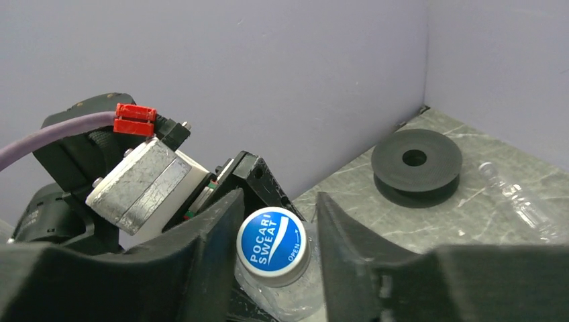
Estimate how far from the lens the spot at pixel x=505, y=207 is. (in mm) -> 609 mm.
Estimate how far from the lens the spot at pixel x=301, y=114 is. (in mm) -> 693 mm.
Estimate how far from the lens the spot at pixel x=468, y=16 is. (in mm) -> 640 mm.
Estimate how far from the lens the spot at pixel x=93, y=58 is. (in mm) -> 455 mm.
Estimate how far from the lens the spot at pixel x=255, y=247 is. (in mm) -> 111 mm.
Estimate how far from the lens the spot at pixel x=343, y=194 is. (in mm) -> 756 mm.
